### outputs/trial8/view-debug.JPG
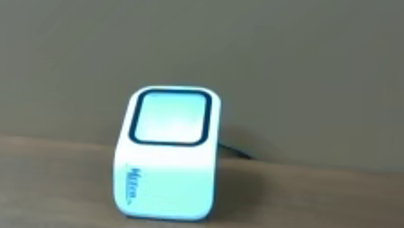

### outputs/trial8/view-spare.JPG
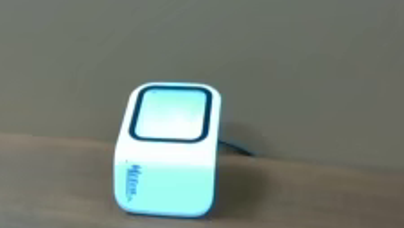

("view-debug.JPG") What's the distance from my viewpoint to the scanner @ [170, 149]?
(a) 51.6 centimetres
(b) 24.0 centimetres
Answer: a
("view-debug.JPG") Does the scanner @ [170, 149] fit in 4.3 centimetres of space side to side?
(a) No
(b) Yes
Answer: a
